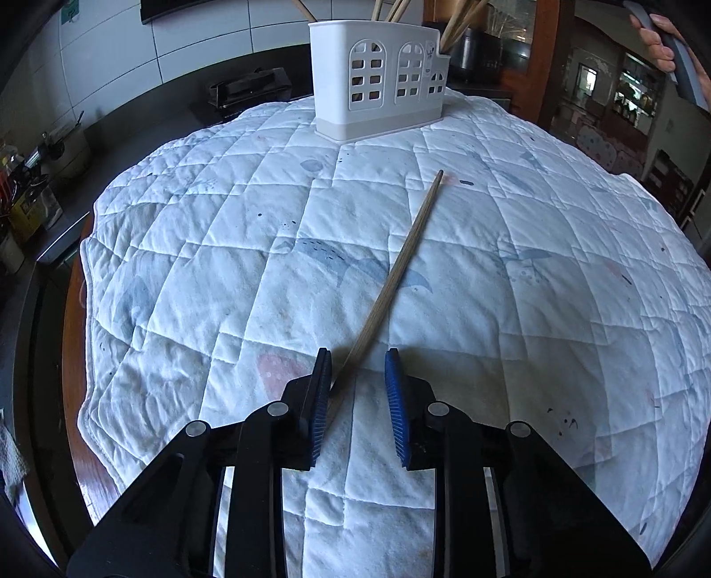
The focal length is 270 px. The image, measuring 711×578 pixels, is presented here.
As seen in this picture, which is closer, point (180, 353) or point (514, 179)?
point (180, 353)

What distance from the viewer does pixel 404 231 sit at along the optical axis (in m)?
0.183

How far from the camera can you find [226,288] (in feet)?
0.513

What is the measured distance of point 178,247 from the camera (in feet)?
0.591

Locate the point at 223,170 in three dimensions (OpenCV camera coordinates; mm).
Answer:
(-143, -124, 247)

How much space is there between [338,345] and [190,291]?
0.105 metres

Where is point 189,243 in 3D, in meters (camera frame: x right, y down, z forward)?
(-0.131, -0.034, 0.183)

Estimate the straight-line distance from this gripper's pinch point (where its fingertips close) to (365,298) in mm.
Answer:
36

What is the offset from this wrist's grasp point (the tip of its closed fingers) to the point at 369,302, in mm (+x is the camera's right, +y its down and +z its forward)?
(6, -27, 19)

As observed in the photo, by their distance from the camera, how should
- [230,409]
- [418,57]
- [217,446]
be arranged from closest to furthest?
[217,446]
[230,409]
[418,57]

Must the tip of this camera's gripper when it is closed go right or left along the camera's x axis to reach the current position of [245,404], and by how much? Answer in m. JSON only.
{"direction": "left", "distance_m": 0.054}

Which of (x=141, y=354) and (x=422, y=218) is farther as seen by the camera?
(x=422, y=218)

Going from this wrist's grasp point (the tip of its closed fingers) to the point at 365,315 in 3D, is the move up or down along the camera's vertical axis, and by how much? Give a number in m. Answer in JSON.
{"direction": "up", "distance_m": 0.020}

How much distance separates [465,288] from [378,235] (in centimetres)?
6.6

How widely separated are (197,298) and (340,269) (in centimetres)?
9.3

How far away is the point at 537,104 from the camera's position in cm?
75.2

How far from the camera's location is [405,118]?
29.3cm

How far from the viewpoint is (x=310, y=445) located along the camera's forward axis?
0.069 meters

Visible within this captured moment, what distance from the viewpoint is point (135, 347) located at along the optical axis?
5.12 inches

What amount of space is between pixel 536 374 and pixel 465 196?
154 millimetres

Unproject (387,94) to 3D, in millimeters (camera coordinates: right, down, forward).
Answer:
(32, -218, 253)

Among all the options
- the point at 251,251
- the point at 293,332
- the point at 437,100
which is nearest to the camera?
the point at 293,332

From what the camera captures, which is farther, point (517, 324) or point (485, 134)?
point (485, 134)

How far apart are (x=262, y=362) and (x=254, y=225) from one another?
10.9cm

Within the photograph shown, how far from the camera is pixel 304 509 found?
3.43 inches

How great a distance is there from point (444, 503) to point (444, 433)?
0.023 metres

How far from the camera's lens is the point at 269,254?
0.172 metres
